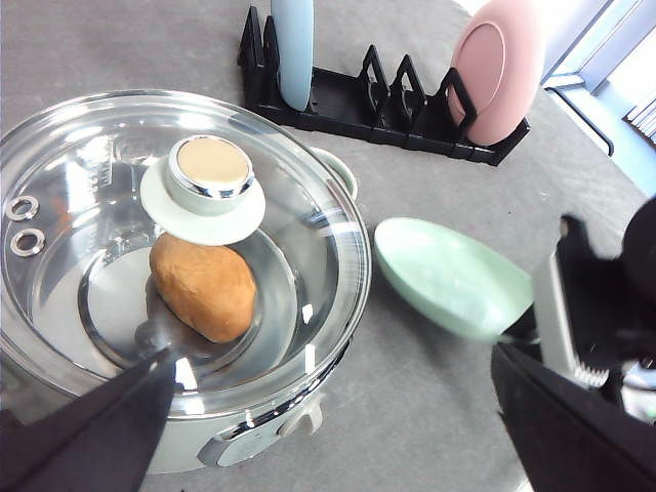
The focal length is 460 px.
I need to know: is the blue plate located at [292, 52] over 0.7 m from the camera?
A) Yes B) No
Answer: B
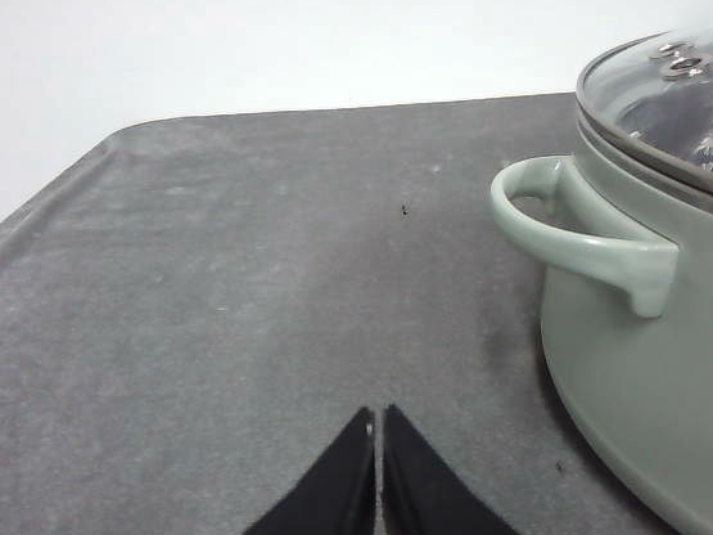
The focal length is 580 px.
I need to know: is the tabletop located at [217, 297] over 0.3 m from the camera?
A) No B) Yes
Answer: B
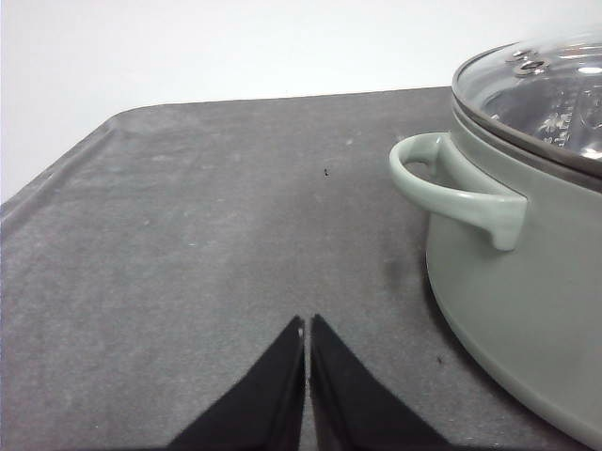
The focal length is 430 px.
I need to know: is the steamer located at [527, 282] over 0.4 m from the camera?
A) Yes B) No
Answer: B
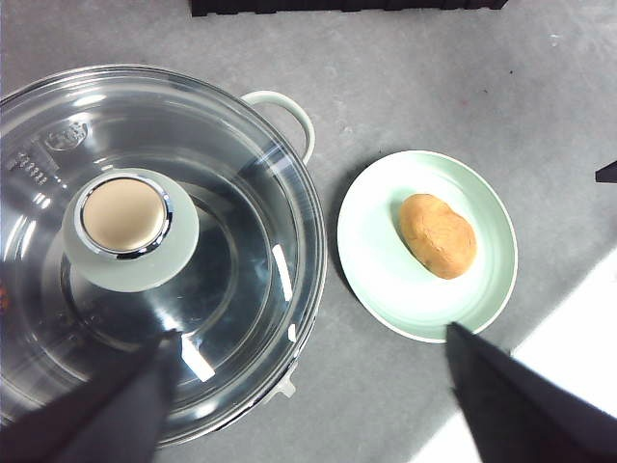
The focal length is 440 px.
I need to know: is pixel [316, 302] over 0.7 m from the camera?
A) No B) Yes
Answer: A
